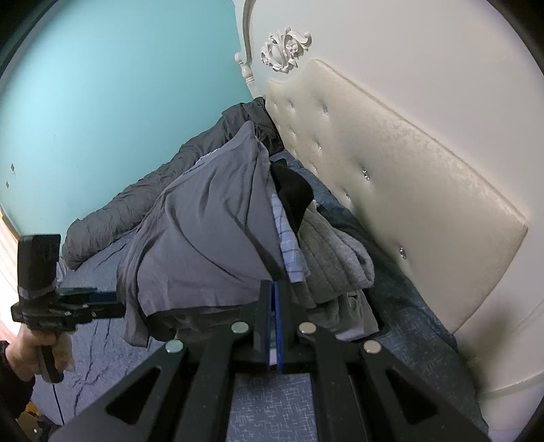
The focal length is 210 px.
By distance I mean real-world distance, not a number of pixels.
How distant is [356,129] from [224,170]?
193 mm

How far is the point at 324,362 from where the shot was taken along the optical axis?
6.1cm

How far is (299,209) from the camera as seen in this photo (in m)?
0.187

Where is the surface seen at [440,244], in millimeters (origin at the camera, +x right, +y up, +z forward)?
(186, -11, 178)

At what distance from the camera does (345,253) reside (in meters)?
0.182

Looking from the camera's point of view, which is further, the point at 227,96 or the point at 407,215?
the point at 227,96

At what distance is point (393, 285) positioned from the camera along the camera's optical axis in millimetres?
282

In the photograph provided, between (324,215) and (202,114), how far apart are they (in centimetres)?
99.5

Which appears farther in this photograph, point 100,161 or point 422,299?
point 100,161

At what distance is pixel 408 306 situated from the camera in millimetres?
247

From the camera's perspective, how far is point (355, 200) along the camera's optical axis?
0.398 m

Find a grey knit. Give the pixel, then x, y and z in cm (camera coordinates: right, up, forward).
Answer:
(333, 255), at (5.4, -1.9, 18.4)

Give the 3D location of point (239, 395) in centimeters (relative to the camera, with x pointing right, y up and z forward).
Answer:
(-5.5, -26.2, 26.6)

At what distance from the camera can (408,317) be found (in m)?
0.238

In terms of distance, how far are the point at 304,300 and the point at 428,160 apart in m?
0.179

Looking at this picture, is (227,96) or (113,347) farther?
(227,96)

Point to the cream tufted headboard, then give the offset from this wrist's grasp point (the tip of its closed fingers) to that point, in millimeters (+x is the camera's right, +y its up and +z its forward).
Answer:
(391,170), offset (146, 116, 95)

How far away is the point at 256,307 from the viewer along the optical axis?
0.325 ft

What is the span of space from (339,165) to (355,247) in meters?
0.252
